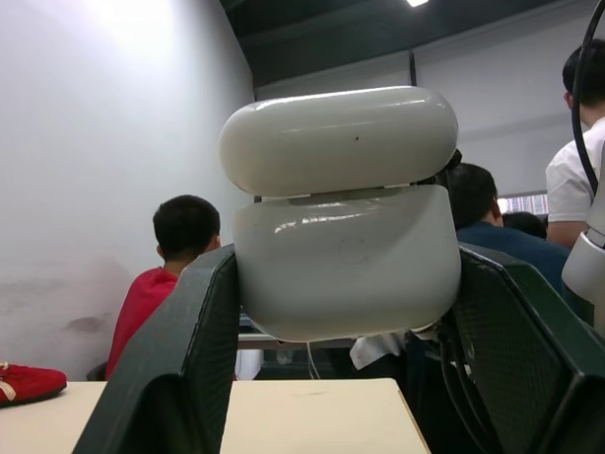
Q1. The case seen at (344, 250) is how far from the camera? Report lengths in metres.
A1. 0.086 m

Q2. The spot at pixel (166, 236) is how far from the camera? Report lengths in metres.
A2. 1.124 m

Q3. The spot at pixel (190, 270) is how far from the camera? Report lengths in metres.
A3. 0.084 m

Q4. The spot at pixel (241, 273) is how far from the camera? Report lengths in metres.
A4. 0.092 m

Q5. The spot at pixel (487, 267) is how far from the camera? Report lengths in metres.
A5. 0.080 m

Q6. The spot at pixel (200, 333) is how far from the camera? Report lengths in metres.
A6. 0.064 m

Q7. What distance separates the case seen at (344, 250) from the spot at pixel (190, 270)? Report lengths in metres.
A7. 0.034 m

